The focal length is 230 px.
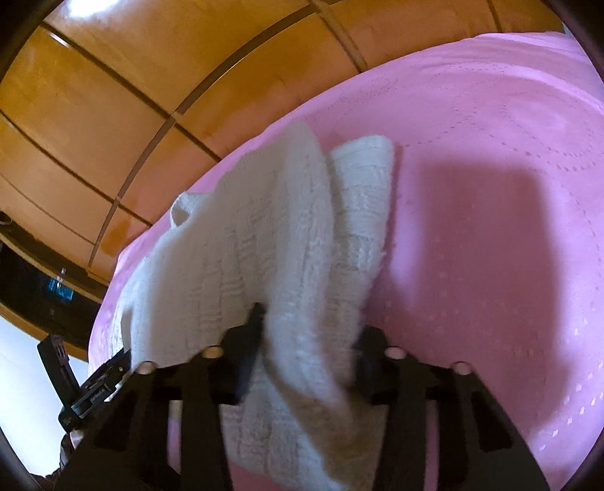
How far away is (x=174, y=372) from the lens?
7.1 cm

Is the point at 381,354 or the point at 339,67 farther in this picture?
the point at 339,67

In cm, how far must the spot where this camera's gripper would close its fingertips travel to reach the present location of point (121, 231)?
84.7

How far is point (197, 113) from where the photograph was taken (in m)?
0.40

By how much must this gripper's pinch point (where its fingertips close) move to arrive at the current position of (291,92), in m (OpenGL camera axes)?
(-0.022, 0.339, -0.249)

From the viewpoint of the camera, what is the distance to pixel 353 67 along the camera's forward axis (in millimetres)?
329

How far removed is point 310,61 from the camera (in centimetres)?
32.6

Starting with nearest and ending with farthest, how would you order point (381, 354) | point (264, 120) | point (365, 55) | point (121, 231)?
point (381, 354) < point (365, 55) < point (264, 120) < point (121, 231)

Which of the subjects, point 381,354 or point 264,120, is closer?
point 381,354

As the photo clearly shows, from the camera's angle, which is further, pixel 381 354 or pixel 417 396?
pixel 381 354

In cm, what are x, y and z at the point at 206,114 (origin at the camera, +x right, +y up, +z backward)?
(-20.3, 28.5, -40.3)

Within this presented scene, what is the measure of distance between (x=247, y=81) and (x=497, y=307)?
49.2 centimetres

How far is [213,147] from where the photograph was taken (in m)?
0.47

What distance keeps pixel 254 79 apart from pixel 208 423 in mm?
487

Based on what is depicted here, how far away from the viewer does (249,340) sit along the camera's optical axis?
91 mm

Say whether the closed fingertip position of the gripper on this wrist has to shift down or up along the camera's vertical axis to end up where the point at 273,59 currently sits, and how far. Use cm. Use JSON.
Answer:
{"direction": "up", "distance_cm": 38.7}

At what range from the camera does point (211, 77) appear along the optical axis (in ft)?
1.11

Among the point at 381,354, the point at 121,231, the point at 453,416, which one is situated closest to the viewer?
the point at 453,416

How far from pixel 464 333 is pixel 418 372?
0.05m

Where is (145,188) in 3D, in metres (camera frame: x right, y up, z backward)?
(-0.444, 0.171, -0.532)

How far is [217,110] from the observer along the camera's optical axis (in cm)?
39.9

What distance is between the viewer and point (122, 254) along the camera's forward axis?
0.71 m

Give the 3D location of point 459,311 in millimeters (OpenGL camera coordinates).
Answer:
(87, -35, -104)

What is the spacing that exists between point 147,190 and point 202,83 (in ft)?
1.15

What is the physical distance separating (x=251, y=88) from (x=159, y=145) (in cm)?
26.3

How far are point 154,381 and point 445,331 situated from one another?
137 mm

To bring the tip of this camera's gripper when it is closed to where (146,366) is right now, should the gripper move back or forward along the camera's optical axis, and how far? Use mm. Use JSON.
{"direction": "back", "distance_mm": 62}
